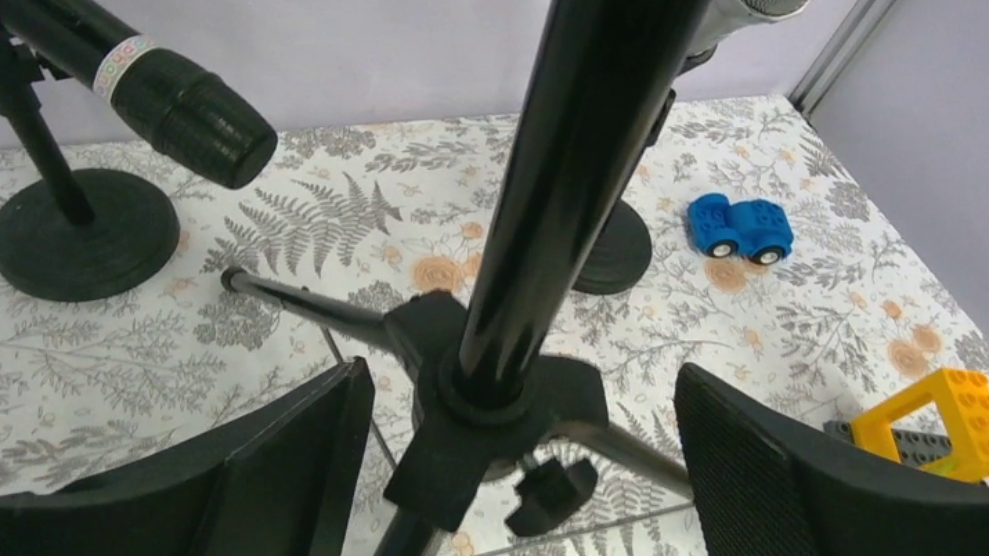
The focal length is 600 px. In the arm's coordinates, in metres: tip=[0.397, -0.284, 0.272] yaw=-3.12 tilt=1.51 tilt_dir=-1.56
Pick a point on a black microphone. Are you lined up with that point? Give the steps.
Black microphone: at (169, 97)
Where the gripper would land, going straight down: (519, 364)
Offset right in the picture ≈ -0.145 m
Offset up in the picture ≈ 0.148 m
Picture right, in the arm's axes = (cos(yaw), sin(yaw)) = (cos(-3.12), sin(-3.12)) = (-1.000, -0.022)
Picture up, in the arm's axes = (-sin(yaw), cos(yaw)) = (0.022, -1.000)
Move = offset right × picture right + offset up × picture up = -0.145 × (-1.000, -0.022) + 0.148 × (0.022, -1.000) = (0.148, -0.145) m
New position = tip + move = (0.397, -0.284) + (0.148, -0.145) = (0.545, -0.429) m
Length of the move = √(0.148² + (-0.145)²) = 0.207 m
Lined up (within 0.02 m)? 0.207 ≥ 0.02, so no
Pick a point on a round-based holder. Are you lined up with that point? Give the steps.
Round-based holder: at (67, 263)
Where the gripper would land, going straight down: (519, 364)
Offset right in the picture ≈ -0.258 m
Offset up in the picture ≈ 0.176 m
Picture right, in the arm's axes = (cos(yaw), sin(yaw)) = (cos(-3.12), sin(-3.12)) = (-1.000, -0.022)
Picture up, in the arm's axes = (-sin(yaw), cos(yaw)) = (0.022, -1.000)
Move = offset right × picture right + offset up × picture up = -0.258 × (-1.000, -0.022) + 0.176 × (0.022, -1.000) = (0.262, -0.170) m
New position = tip + move = (0.397, -0.284) + (0.262, -0.170) = (0.659, -0.454) m
Length of the move = √(0.262² + (-0.170)²) = 0.312 m
Lined up (within 0.02 m)? 0.312 ≥ 0.02, so no
